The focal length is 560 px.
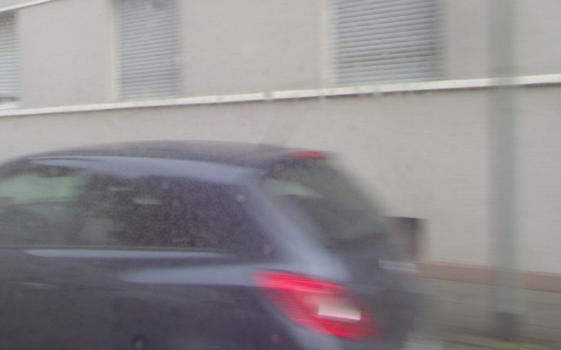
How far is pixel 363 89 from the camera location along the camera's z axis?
585 centimetres

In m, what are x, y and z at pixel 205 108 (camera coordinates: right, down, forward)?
(-0.92, -0.78, 6.75)

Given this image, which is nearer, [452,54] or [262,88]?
[452,54]

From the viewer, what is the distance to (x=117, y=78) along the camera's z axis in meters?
7.55

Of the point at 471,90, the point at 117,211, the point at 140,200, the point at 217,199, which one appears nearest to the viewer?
the point at 217,199

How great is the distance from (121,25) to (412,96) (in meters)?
4.08

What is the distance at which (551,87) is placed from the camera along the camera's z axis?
5.14 m

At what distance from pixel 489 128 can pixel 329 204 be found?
2.70m

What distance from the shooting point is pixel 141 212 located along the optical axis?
9.83 ft

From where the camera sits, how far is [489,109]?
17.6 ft

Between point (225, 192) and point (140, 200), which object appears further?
point (140, 200)

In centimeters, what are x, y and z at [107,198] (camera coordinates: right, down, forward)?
(-83, 11, 262)

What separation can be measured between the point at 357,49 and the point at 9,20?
19.0ft

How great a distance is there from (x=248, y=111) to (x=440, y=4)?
7.55 feet

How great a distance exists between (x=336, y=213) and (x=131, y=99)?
202 inches

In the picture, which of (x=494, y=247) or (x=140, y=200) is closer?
(x=140, y=200)

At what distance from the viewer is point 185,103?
22.5 ft

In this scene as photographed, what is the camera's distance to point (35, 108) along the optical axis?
810cm

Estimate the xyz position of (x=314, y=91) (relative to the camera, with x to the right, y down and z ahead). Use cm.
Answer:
(36, -88, 610)

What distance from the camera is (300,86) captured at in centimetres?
617

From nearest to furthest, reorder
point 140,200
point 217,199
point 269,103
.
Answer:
point 217,199, point 140,200, point 269,103

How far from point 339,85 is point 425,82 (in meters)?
0.89

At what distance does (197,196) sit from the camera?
91.5 inches
